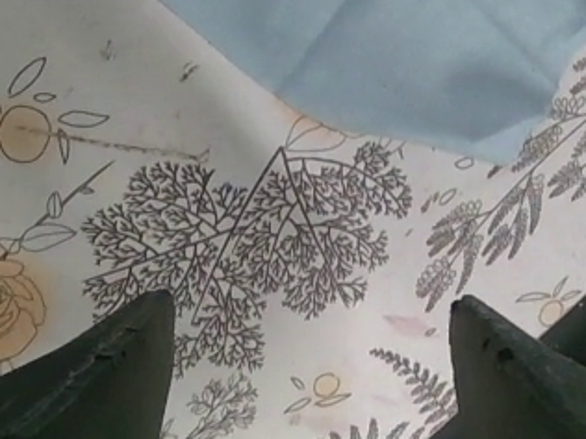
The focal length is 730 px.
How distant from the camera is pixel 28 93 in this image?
16.0 centimetres

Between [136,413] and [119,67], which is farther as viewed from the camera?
[119,67]

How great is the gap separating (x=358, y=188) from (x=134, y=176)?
57mm

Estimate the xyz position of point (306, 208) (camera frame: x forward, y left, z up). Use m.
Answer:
(0.186, -0.004, 0.003)

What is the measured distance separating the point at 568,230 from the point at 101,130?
0.445 feet

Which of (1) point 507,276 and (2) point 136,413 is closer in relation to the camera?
(2) point 136,413

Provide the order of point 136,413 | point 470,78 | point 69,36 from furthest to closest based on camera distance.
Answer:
point 470,78, point 69,36, point 136,413

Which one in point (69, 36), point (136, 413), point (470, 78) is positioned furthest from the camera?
point (470, 78)

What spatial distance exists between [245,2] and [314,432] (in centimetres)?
11.7

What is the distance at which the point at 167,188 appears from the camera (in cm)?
17.4

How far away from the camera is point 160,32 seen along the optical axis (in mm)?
165

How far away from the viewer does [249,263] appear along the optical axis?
0.608 feet

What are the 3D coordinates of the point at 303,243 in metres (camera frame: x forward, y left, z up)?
(0.188, -0.003, -0.006)

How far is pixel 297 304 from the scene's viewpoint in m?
0.192

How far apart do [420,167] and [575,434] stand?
0.120 metres

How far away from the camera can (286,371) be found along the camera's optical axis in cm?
19.6

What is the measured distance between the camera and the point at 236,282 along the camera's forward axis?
185 millimetres

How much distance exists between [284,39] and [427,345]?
9.5 cm

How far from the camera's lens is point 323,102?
0.591ft

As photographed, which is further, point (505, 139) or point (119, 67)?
point (505, 139)

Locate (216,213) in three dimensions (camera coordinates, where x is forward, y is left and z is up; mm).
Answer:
(179, 19, 1)

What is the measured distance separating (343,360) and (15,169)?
9.8 cm

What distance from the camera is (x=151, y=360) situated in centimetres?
13.2
